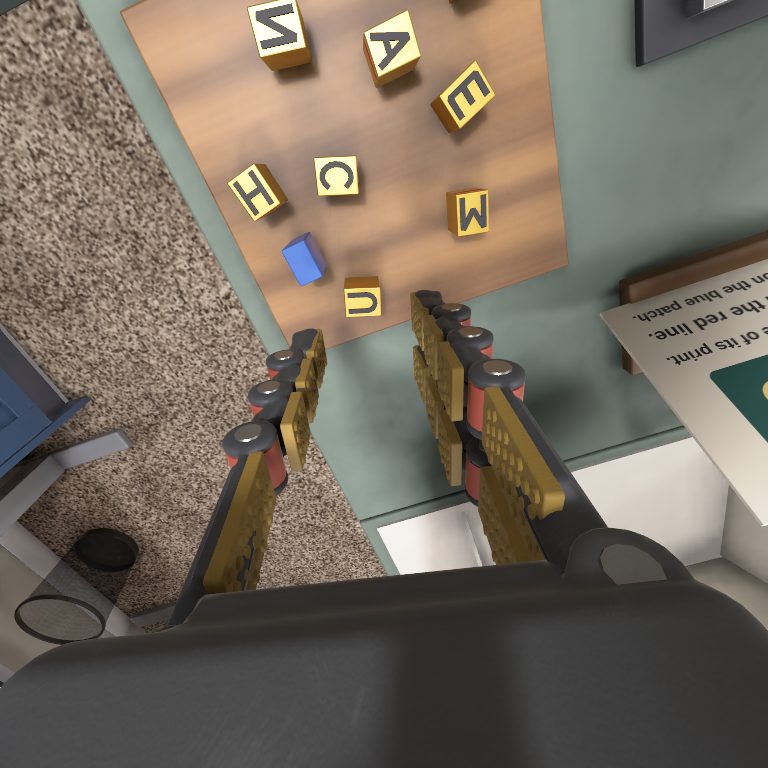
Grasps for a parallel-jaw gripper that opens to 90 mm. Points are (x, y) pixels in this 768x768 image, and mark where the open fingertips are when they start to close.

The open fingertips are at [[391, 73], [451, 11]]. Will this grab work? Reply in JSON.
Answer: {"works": false, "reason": "misses"}

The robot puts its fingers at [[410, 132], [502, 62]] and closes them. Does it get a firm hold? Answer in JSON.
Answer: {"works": true}

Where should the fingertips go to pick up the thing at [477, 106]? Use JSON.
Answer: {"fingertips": [[434, 64], [478, 135]]}

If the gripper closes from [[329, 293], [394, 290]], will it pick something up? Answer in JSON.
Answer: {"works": true}

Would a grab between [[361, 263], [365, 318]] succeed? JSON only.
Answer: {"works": true}

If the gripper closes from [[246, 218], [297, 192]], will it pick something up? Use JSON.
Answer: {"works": true}

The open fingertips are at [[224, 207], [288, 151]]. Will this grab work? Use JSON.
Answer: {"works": true}

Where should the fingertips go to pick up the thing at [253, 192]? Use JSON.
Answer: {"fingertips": [[234, 210], [292, 170]]}

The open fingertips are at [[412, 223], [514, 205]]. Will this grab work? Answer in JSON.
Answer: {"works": true}

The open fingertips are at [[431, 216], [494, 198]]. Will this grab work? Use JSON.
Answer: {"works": true}

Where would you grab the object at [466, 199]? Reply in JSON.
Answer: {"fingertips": [[428, 214], [497, 205]]}

